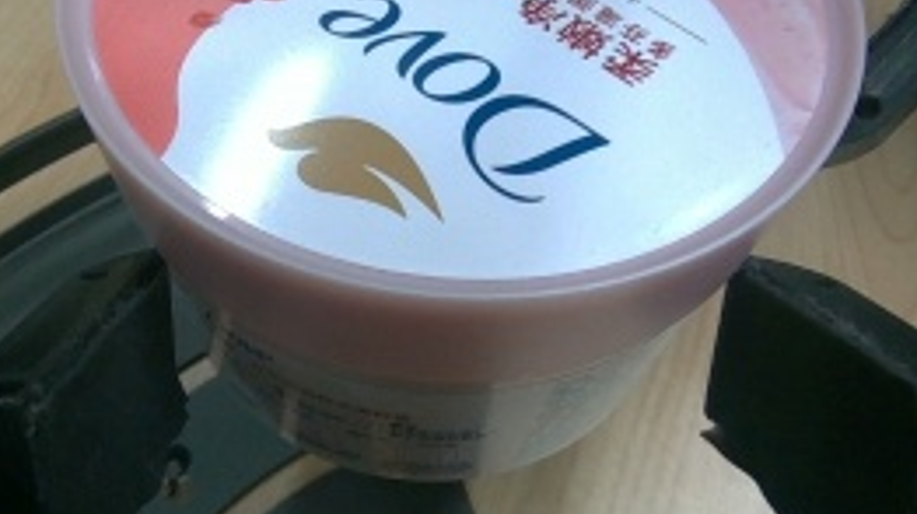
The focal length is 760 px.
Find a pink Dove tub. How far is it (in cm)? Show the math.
Location: (463, 78)
Endpoints: (113, 166), (817, 166)
Apparent span = 817 - 113 = 704 px
Actual span ≈ 6.8 cm
Depth = focal length * actual span / apparent span = 760 * 6.8 / 704 = 7.3 cm
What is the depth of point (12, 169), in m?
0.208
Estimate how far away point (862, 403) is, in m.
0.065
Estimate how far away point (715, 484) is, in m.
0.192
